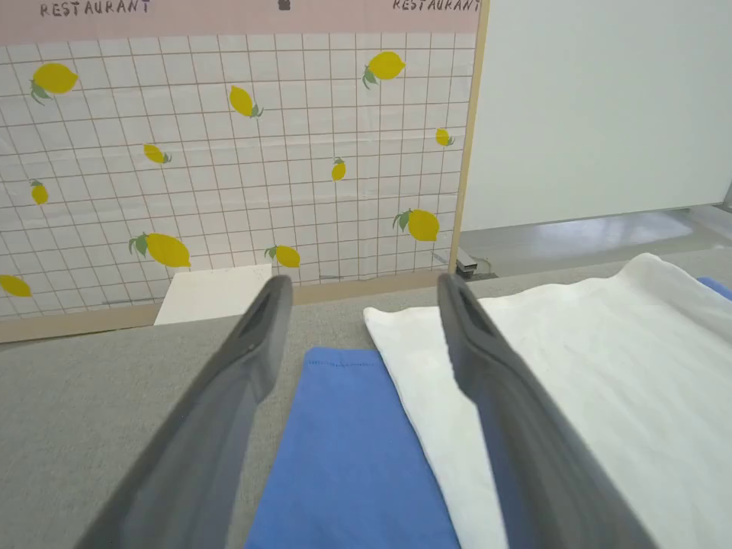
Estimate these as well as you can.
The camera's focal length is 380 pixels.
### How much is the distance from pixel (560,228) to the tiled wall at pixel (90,152)? [centimeters]
141.4

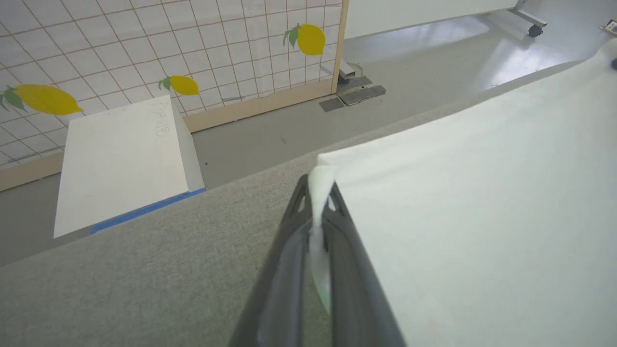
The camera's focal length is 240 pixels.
### How much is the distance from the white box at pixel (121,159) to the tiled panel at pixel (144,39)? [centimeters]
24.4

